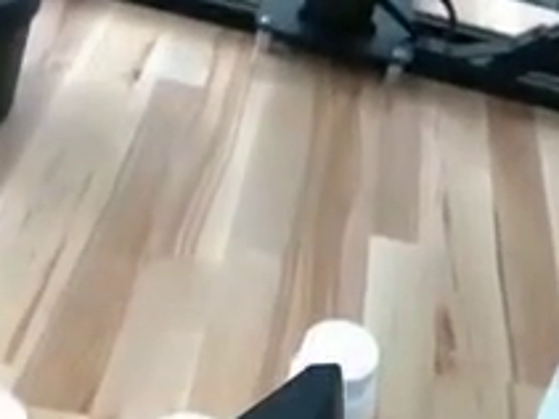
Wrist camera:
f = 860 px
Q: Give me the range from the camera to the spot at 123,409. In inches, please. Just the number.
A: 17.3
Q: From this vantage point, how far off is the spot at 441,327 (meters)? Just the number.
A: 0.515
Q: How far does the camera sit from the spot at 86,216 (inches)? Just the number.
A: 21.1
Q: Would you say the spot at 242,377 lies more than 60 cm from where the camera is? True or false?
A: false
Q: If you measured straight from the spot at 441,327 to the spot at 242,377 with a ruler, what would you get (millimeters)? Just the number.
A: 129
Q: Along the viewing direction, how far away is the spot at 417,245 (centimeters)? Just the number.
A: 56.8
